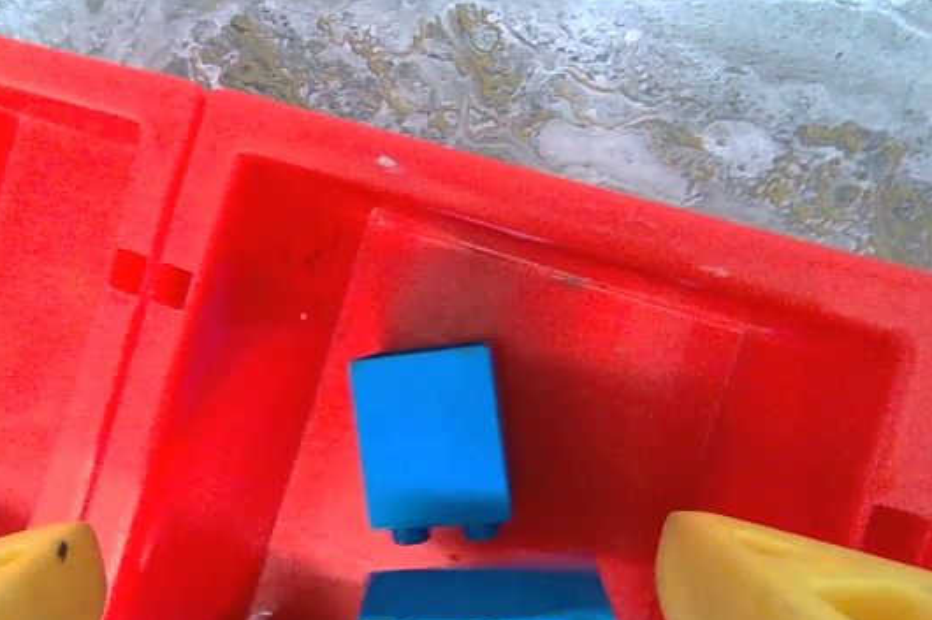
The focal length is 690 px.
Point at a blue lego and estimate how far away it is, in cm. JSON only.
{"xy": [428, 415], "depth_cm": 14.9}
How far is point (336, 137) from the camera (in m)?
0.110
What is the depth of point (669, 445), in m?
0.166
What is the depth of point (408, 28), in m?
0.189
